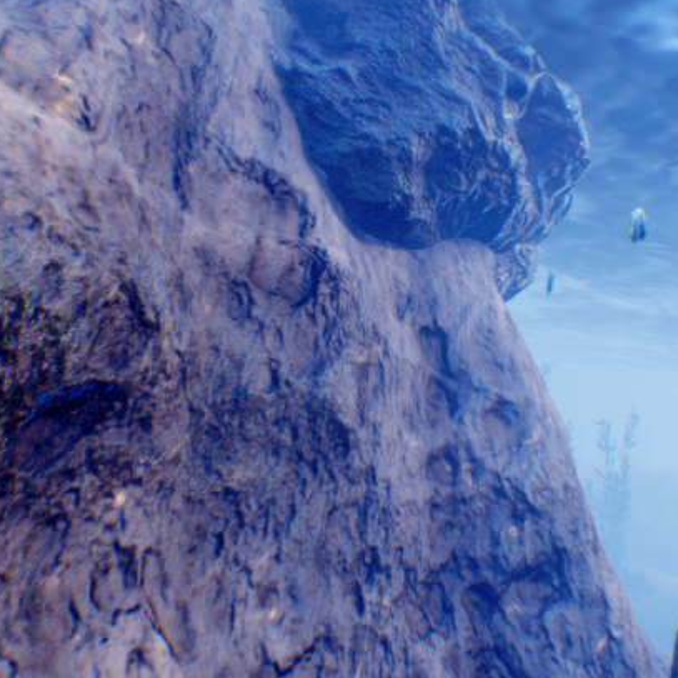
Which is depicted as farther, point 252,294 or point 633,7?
point 633,7

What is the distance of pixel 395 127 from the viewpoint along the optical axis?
615 cm

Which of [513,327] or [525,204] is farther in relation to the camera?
[525,204]

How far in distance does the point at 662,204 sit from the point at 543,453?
36.5ft

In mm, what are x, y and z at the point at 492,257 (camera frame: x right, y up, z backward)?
(2606, 1404, -8658)

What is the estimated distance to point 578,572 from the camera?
6.18 meters

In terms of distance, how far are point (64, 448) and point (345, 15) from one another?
646cm

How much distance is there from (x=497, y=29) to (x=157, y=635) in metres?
8.55

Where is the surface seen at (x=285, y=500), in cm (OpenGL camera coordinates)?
(-41, -132, -474)

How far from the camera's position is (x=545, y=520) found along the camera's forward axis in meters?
6.25

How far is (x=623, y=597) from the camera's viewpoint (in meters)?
6.29

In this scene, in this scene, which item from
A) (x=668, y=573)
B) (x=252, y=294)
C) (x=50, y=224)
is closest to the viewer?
(x=50, y=224)

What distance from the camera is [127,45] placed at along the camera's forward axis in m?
4.16

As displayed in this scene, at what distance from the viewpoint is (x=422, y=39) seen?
674 cm

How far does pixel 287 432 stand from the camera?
4794mm

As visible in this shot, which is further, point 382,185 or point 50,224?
point 382,185

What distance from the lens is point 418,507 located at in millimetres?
5591

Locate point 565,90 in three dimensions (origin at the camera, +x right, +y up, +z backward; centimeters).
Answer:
(380, 416, -816)

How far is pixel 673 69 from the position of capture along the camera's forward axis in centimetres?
849

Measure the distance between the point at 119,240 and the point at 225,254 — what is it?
1.41 metres

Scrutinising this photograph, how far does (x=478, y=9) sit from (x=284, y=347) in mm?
6710

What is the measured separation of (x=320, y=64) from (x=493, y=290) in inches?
159

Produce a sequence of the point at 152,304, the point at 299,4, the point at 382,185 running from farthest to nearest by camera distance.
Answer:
the point at 299,4, the point at 382,185, the point at 152,304
